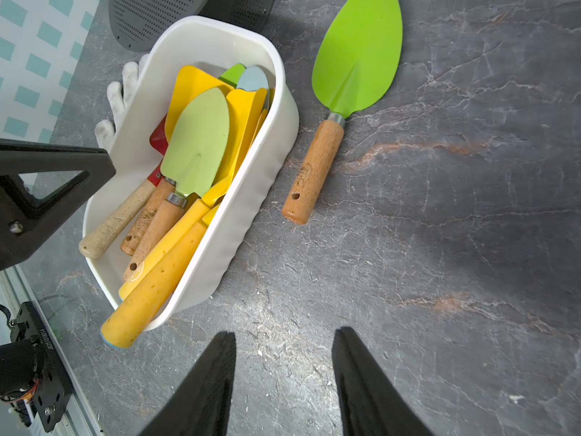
The camera is separated from the spot at (134, 125) by 10.0 in.
The camera is separated from the spot at (386, 89) by 7.7 in.
The camera is separated from the spot at (296, 18) by 9.7 in.
The camera is separated from the spot at (201, 200) by 8.5 in.
The camera is separated from the spot at (167, 372) by 10.5 in.
The camera is separated from the spot at (202, 155) by 9.1 in.
